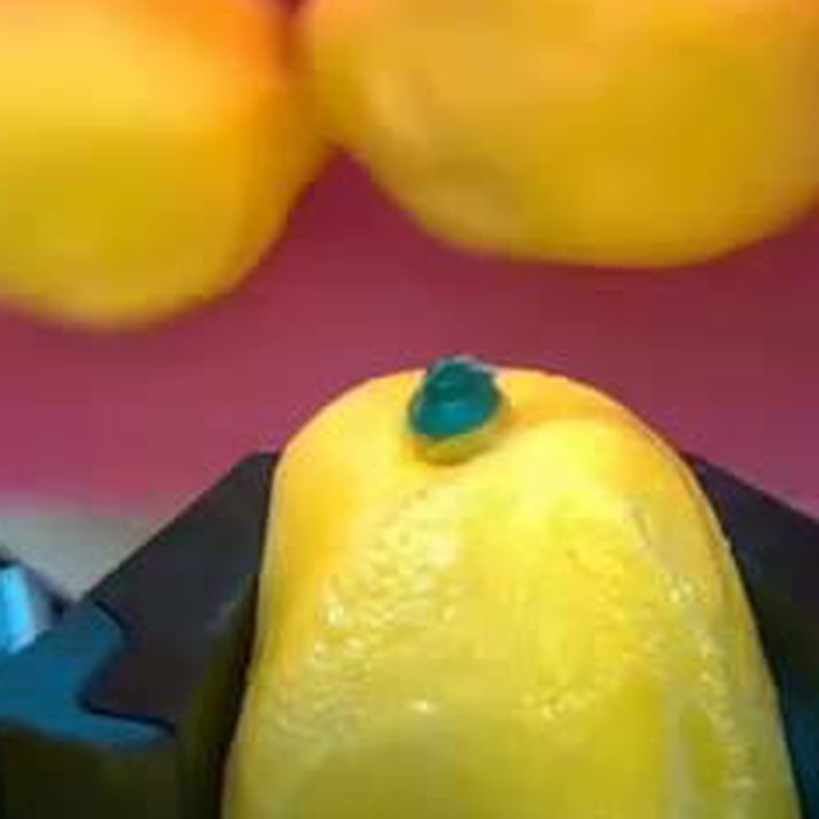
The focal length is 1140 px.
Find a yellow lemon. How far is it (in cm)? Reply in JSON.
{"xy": [505, 775], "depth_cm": 6.4}
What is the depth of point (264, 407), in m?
0.20
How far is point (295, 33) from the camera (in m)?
0.14
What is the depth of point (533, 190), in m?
0.12
